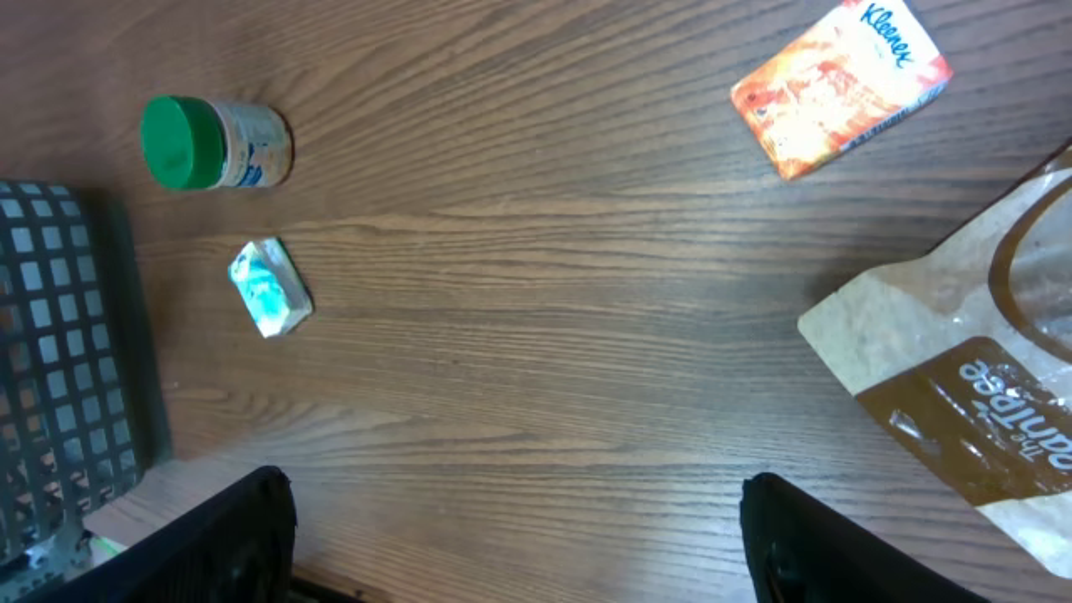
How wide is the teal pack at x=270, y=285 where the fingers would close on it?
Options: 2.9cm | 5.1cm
5.1cm
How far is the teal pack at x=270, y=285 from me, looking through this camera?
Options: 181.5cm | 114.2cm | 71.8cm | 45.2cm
45.2cm
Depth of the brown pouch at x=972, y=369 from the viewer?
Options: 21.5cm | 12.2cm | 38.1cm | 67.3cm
21.5cm
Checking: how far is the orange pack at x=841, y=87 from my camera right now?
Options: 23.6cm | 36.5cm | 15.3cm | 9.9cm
23.6cm
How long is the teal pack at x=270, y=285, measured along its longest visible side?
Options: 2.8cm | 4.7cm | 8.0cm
8.0cm
